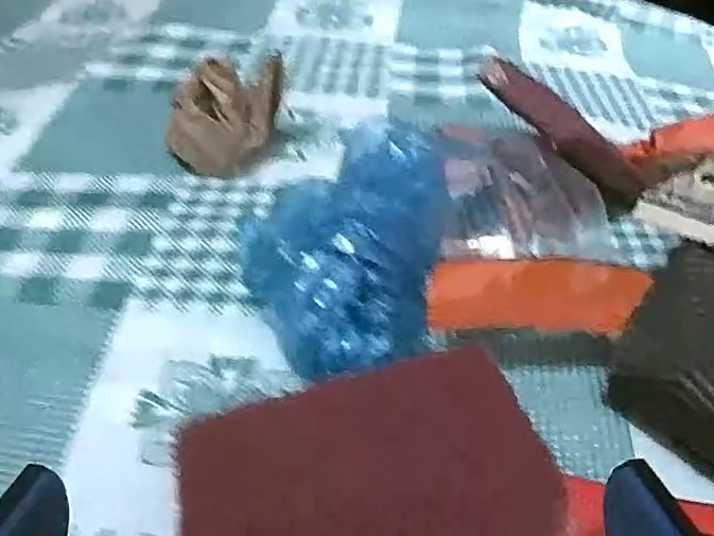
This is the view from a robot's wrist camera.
<question>What horizontal direction, left or right, takes the blue plastic bag at [341, 256] to the brown paper at [223, 121] in this picture?</question>
<answer>Left</answer>
<question>To get to the blue plastic bag at [341, 256], does the brown paper at [223, 121] need to travel up or down in the frame?</question>
<answer>Down</answer>
<question>Is the brown paper at [223, 121] narrow enough to fit between gripper fingers that open to 70 millimetres?</question>
<answer>Yes</answer>
